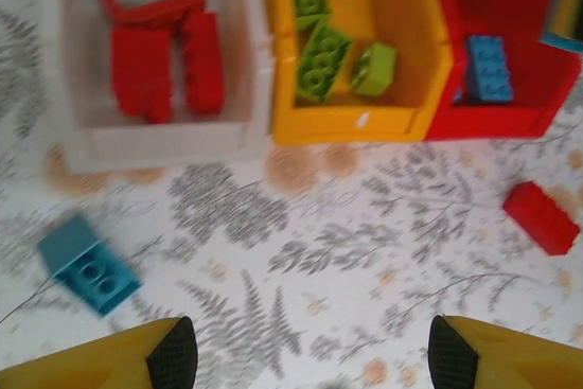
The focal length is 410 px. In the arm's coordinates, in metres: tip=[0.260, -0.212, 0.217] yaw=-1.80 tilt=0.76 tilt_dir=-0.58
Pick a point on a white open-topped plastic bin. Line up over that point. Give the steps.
White open-topped plastic bin: at (102, 139)
Spot straight below the gripper: (217, 307)
Error right in the image ≈ -0.075 m
Error up in the image ≈ 0.097 m
Image right, in the arm's axes = (cos(yaw), sin(yaw)) = (cos(-1.80), sin(-1.80)) = (-0.227, -0.974)
Image up, in the arm's axes = (-sin(yaw), cos(yaw)) = (0.974, -0.227)
Move = error right · image right + error up · image up = -0.075 · (-0.227, -0.974) + 0.097 · (0.974, -0.227) = (0.112, 0.051) m
Target = tip + move = (0.260, -0.212) + (0.112, 0.051) = (0.372, -0.161) m
Distance to move = √(0.112² + 0.051²) = 0.123 m
Already lined up (within 0.02 m)? 0.123 ≥ 0.02, so no
